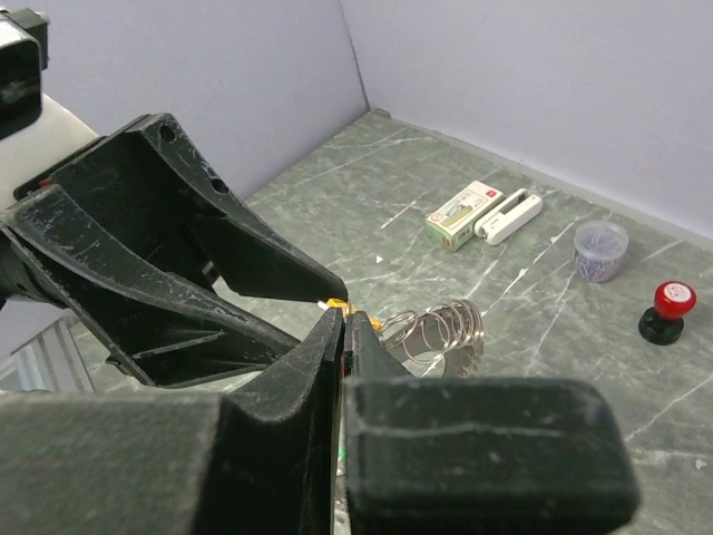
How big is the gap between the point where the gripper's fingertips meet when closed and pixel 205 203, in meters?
0.104

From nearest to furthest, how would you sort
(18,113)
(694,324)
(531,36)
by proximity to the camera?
(18,113) → (694,324) → (531,36)

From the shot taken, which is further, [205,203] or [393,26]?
[393,26]

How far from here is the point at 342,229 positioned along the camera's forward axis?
0.732 m

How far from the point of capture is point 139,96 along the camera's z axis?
2.187 ft

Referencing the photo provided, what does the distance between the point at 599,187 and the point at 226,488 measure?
0.732 metres

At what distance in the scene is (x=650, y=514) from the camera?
396 mm

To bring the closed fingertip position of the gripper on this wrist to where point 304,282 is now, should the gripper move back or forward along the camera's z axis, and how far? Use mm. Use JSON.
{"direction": "forward", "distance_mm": 69}

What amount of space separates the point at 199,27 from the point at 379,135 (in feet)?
1.206

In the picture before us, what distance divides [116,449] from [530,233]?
2.156ft

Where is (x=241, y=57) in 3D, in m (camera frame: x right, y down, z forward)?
(-0.211, -0.353, 0.741)

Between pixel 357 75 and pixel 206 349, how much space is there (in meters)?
0.846

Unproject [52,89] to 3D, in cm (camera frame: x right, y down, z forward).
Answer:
(-42.7, -23.9, 59.3)

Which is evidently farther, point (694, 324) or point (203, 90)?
point (203, 90)

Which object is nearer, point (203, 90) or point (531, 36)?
point (531, 36)

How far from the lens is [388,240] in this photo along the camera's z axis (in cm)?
69.2

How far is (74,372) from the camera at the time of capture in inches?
26.37

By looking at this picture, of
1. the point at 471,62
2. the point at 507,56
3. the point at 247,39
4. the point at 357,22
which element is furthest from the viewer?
the point at 357,22

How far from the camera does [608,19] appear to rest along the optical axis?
0.493 m

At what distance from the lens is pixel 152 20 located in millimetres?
631

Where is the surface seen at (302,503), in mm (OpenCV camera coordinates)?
(-9, 33, 61)

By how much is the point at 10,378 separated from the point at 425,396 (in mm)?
891

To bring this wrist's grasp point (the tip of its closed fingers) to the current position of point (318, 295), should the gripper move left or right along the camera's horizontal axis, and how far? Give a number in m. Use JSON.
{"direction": "left", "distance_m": 0.021}

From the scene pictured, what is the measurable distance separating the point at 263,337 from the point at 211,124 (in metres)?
0.682

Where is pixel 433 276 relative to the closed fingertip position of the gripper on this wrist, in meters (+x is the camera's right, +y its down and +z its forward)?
(0.101, 0.001, 0.475)

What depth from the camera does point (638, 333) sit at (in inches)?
19.79

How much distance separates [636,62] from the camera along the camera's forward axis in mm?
502
